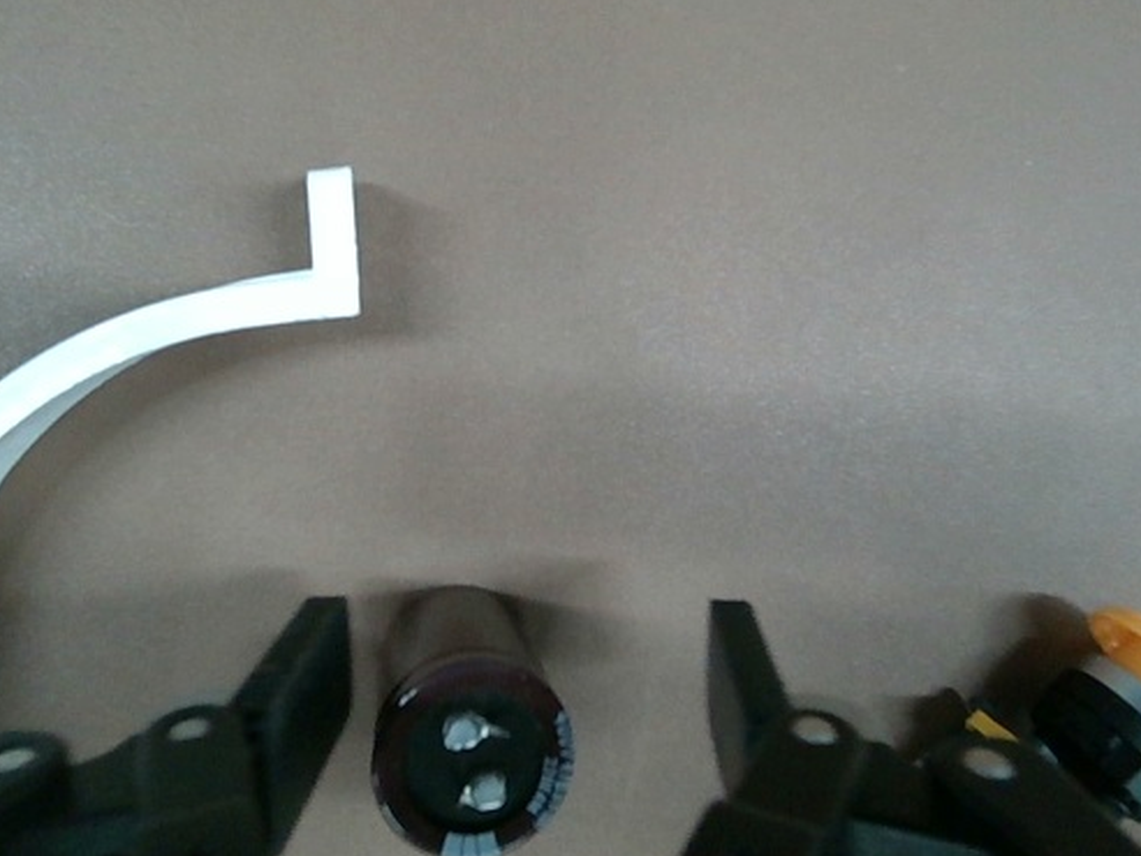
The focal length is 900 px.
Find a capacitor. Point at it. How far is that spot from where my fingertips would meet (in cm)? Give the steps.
Where the fingertips would meet: at (527, 672), depth ≈ 16.4 cm
Capacitor: at (475, 757), depth ≈ 13.1 cm
Forward = object depth - fingertip depth = 13.1 - 16.4 = -3.3 cm
Right of the fingertips ≈ -0.6 cm
Down from the fingertips ≈ 0.0 cm
Straight-line distance = sqrt(forward^2 + right^2 + down^2) = sqrt((-3.3)^2 + (-0.6)^2 + 0.0^2) = 3.4 cm
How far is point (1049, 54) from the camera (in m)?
0.203
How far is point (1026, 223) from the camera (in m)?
0.201
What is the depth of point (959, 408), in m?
0.197
